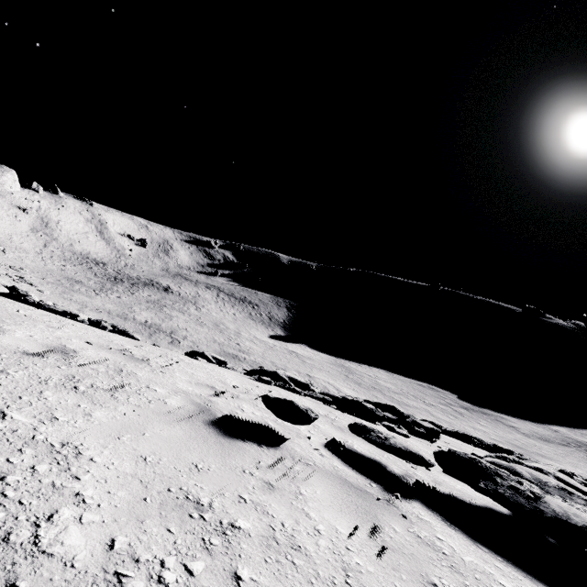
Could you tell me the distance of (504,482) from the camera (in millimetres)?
3432

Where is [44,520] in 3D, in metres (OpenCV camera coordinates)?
(-1.16, 1.06, 1.37)

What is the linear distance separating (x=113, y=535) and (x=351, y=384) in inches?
1520

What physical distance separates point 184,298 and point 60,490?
64.5 metres

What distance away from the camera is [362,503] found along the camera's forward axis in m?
2.64

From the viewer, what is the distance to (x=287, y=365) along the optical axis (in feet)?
123

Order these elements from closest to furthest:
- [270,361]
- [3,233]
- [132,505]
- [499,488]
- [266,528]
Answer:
[132,505]
[266,528]
[499,488]
[270,361]
[3,233]

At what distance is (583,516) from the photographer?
310cm

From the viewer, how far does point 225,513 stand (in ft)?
6.05

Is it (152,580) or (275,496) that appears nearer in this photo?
(152,580)

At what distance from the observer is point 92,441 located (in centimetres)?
212

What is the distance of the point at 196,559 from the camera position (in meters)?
1.44

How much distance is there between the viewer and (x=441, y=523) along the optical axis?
286 cm

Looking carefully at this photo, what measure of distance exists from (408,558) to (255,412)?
97.9 inches

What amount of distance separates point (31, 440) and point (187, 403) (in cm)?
179

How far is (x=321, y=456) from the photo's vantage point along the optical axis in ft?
11.2

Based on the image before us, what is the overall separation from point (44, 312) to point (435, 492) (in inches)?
304

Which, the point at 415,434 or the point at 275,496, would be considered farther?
the point at 415,434

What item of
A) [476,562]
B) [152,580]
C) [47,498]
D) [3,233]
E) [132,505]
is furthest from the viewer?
[3,233]

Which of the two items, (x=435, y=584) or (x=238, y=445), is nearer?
(x=435, y=584)

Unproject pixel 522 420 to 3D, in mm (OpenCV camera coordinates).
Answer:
(33868, 18800, 43438)

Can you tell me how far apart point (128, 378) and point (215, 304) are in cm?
6623

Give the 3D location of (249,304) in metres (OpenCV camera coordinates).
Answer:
(-11.62, 3.06, 78.25)
